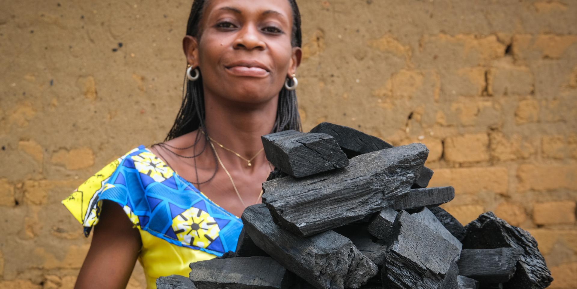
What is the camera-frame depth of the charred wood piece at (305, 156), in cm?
67.1
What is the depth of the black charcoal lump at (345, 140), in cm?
71.9
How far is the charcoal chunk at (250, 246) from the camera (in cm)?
71.7
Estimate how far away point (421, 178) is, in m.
0.736
